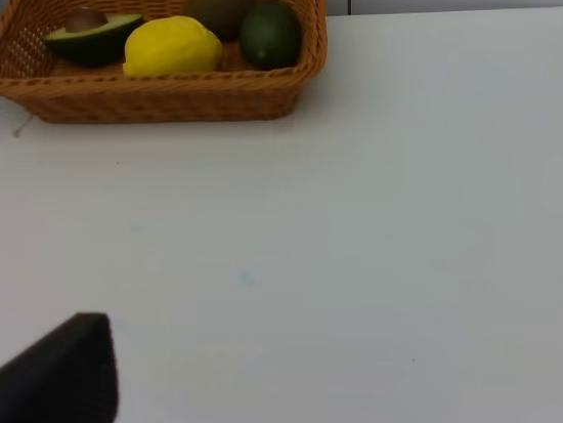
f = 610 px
- How far in the gripper's pointing direction does the orange basket at (57,90) lie beyond the fingertips?
- 390 mm forward.
- Need the left-right offset of the orange basket at (57,90) wrt the fingertips.
- That's 217 mm to the left.
